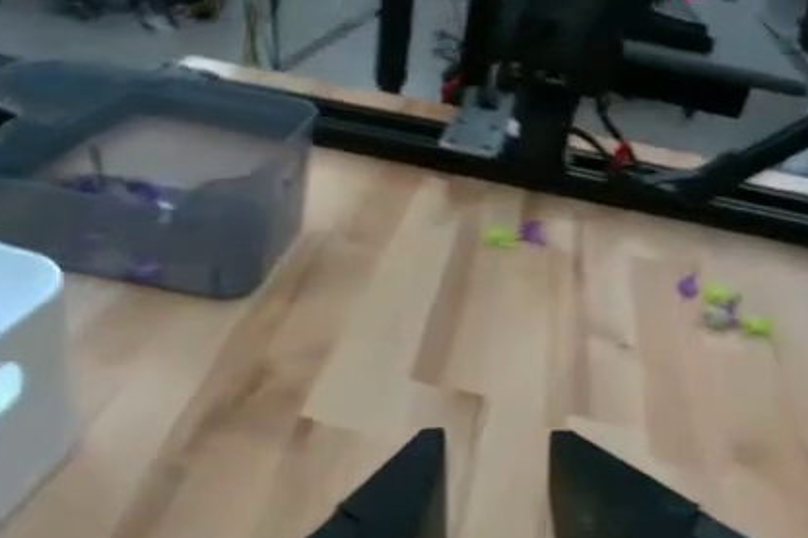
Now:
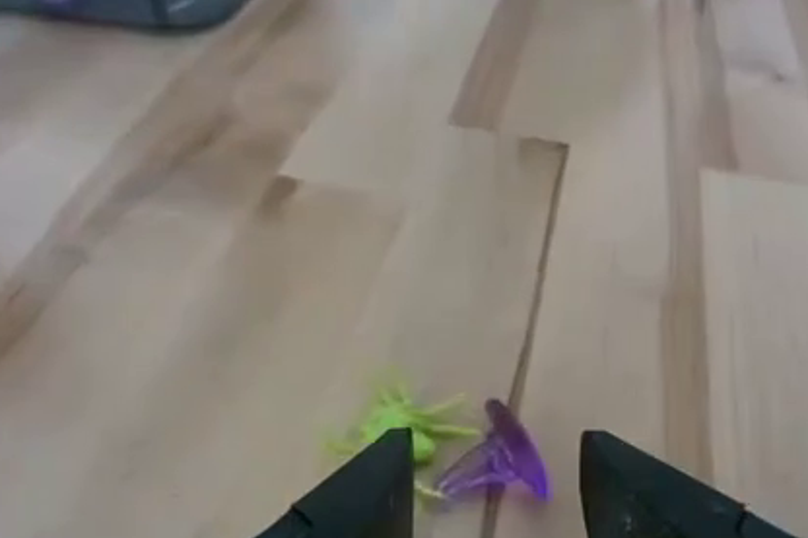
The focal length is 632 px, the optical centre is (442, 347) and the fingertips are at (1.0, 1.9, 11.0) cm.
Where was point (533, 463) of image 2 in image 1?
out of view
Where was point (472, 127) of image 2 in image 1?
[424, 381]
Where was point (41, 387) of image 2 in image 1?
out of view
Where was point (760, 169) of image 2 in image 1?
[604, 416]
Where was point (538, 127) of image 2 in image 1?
[465, 381]
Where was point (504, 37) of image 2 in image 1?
[444, 308]
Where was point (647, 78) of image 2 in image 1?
[538, 343]
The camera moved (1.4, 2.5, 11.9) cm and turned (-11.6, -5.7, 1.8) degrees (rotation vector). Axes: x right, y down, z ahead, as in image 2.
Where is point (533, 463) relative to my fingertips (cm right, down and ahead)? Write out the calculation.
In image 1: out of view, so can't triangulate
Estimated depth ≈ 13.3 cm
Right of the camera = (x - centre x) * depth / focal length = (533 - 442) * 13.3 / 632 = 1.9 cm
Down from the camera = (y - centre y) * depth / focal length = (463 - 347) * 13.3 / 632 = 2.4 cm
From the fingertips = (right, down, depth) - fingertips = (1.9, 2.4, 13.3) - (1.0, 1.9, 11.0) = (0.9, 0.5, 2.3) cm
Between the fingers? no
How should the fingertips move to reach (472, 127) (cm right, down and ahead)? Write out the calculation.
In image 1: (424, 381)
Lens distortion: small
With the camera's turn undone = (424, 381) rotated by (11.6, 5.7, -1.8) degrees = (486, 252)
Parallax in y = 252 - 127 = 125 px
Pixels from centre = 252 - 347 = -95 px
Depth = (focal length * move down - pixels from centre * move ahead) / parallax = (632 * 2.5 - (-95) * 11.9) / 125 = (1580 - (-1130.5)) / 125 = 2710.5 / 125 = 21.7 cm
Right of the camera = (x - centre x) * depth / focal length = (472 - 442) * 21.7 / 632 = 1.0 cm
Down from the camera = (y - centre y) * depth / focal length = (127 - 347) * 21.7 / 632 = -7.6 cm
From the fingertips = (right, down, depth) - fingertips = (1.0, -7.6, 21.7) - (1.0, 1.9, 11.0) = (0.0, -9.5, 10.7) cm
Between the fingers? no
